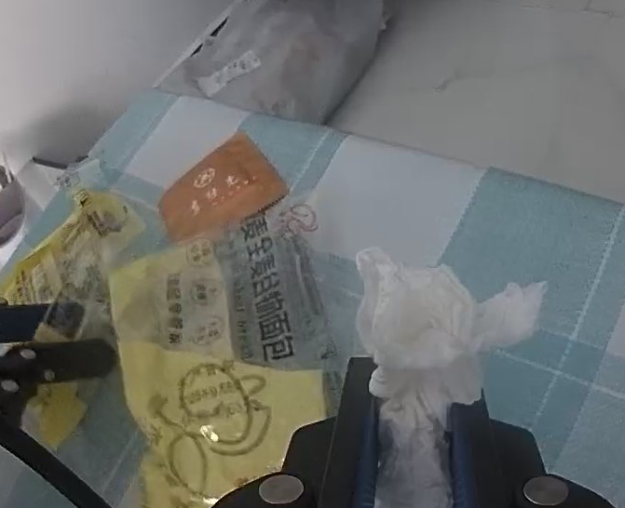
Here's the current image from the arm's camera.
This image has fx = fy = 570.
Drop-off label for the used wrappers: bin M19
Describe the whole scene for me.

A surface covered with a blue and white checked cloth holds several wrappers, including yellow and clear plastic ones and an orange-brown packet. A dark gripper at the bottom has something white and crumpled between its jaws, and another dark gripper-like part reaches in from the left. Beyond the cloth there is a pale floor with a greyish plastic bag on it.

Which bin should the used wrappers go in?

The used wrappers should go in bin M19.

Let me know the depth of point (292, 259). [centimeters] Spell it out.

Twenty-two centimetres.

distance from camera to the crumpled white tissue at pixel (432, 336), in centimeters? Spell it out.

Ten centimetres.

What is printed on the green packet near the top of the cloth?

The packet is orange-brown rather than green, and it has a small pale emblem and pale writing on it.

Give the depth of point (237, 166) relative to the camera. [centimeters] Spell it out.

Twenty-nine centimetres.

Depth estimate for point (566, 344), please. [centimeters] Spell it out.

Eighteen centimetres.

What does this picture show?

It shows a dark gripper holding a crumpled white tissue over a checked cloth with empty-looking food wrappers on it.

